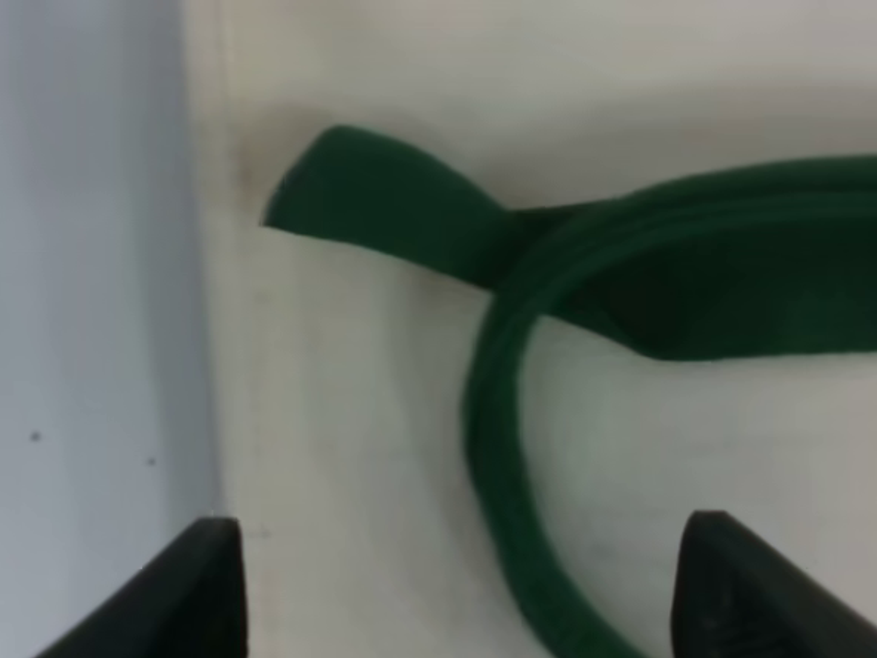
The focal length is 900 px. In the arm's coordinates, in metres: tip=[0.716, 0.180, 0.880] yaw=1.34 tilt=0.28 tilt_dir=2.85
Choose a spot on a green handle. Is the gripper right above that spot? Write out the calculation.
Green handle: at (495, 411)
Going straight down, the gripper lands at: (437, 412)
Gap right in the picture ≈ 0.016 m
Gap up in the picture ≈ 0.001 m
Picture right, in the arm's axes = (cos(yaw), sin(yaw)) = (cos(1.34), sin(1.34)) = (0.229, 0.973)
Picture up, in the arm's axes = (-sin(yaw), cos(yaw)) = (-0.973, 0.229)
Move = gap right * picture right + gap up * picture up = 0.016 * (0.229, 0.973) + 0.001 * (-0.973, 0.229) = (0.003, 0.016) m
Goal = tip + move = (0.716, 0.180) + (0.003, 0.016) = (0.719, 0.196) m
Distance to move = sqrt(0.003^2 + 0.016^2) = 0.016 m
Lined up (within 0.02 m)? 0.016 < 0.02, so yes
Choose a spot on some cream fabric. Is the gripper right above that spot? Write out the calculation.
Cream fabric: at (354, 446)
Going straight down, the gripper lands at: (437, 412)
Gap right in the picture ≈ -0.022 m
Gap up in the picture ≈ -0.009 m
Picture right, in the arm's axes = (cos(yaw), sin(yaw)) = (cos(1.34), sin(1.34)) = (0.229, 0.973)
Picture up, in the arm's axes = (-sin(yaw), cos(yaw)) = (-0.973, 0.229)
Move = gap right * picture right + gap up * picture up = -0.022 * (0.229, 0.973) + (-0.009) * (-0.973, 0.229) = (0.004, -0.023) m
Goal = tip + move = (0.716, 0.180) + (0.004, -0.023) = (0.720, 0.157) m
Distance to move = sqrt(0.004^2 + (-0.023)^2) = 0.023 m
Lined up (within 0.02 m)? 0.023 >= 0.02, so no
